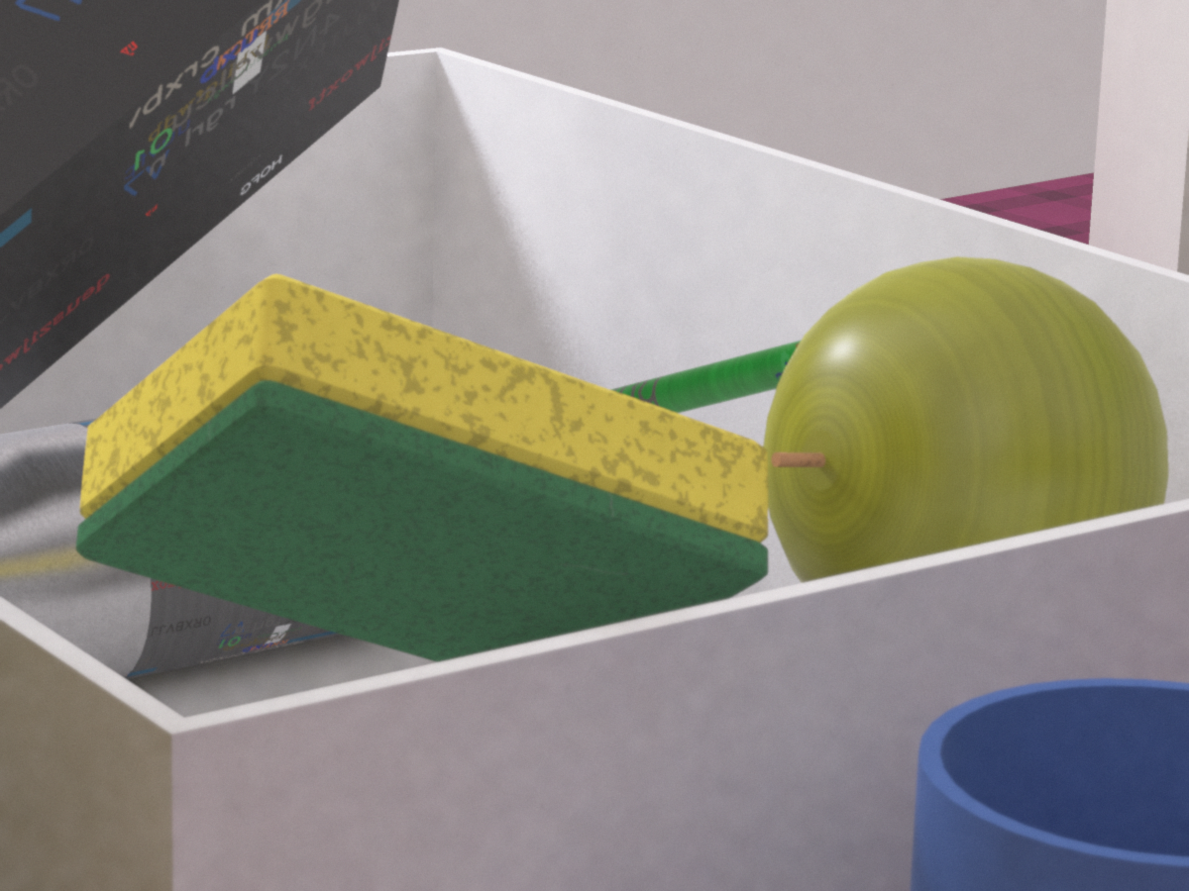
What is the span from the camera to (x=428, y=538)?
0.558m

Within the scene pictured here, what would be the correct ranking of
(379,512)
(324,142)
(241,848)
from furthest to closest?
(324,142) > (379,512) > (241,848)

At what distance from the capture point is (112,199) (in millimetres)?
715

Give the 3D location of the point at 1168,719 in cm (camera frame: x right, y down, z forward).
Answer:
(8.5, 4.1, 50.3)

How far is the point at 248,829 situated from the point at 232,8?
0.281m

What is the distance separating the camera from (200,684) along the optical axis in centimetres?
78.5

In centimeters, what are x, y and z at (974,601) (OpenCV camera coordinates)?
(5.9, 2.4, 52.9)

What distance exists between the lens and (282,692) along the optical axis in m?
0.782

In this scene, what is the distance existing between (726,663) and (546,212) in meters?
0.398

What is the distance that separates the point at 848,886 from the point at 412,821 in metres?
0.086

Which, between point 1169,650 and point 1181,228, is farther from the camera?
point 1181,228

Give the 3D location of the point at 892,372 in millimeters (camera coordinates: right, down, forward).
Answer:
(51, -13, 583)

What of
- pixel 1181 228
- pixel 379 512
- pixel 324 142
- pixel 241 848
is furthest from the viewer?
pixel 324 142

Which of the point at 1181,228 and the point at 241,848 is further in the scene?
the point at 1181,228

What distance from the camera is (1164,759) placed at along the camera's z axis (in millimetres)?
505

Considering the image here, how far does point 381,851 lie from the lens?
0.474 m

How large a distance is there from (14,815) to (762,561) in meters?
0.139

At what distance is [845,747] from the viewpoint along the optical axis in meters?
0.521

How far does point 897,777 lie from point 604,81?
3.376 meters

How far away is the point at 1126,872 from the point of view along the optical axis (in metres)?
0.442

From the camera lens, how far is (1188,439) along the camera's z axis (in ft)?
2.312

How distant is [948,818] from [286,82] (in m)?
0.339
